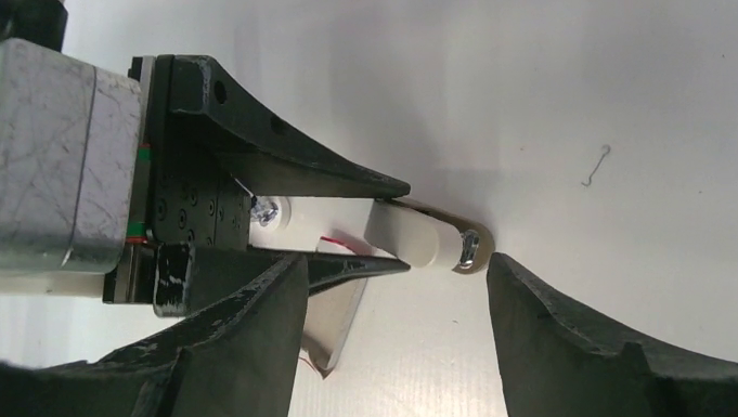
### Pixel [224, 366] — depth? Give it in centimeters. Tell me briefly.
Its depth is about 7.9 centimeters.

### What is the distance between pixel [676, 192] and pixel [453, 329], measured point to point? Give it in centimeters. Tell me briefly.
Best guess: 12.4 centimeters.

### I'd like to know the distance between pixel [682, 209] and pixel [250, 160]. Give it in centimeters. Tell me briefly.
About 17.7 centimeters.

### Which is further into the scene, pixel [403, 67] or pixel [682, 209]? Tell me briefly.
Pixel [403, 67] is the farther one.

